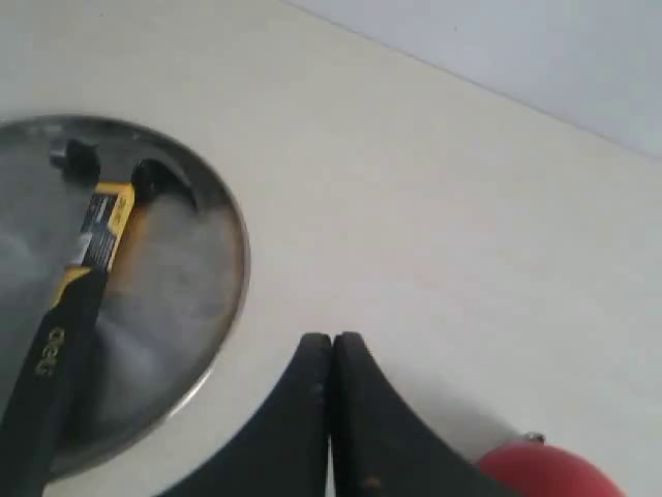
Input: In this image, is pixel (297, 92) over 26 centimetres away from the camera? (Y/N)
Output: Y
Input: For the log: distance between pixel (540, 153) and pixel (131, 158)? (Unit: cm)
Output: Just about 32.1 centimetres.
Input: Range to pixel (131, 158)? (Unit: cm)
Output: It's 36.4 centimetres away.
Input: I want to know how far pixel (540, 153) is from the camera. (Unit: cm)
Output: Roughly 42.6 centimetres.
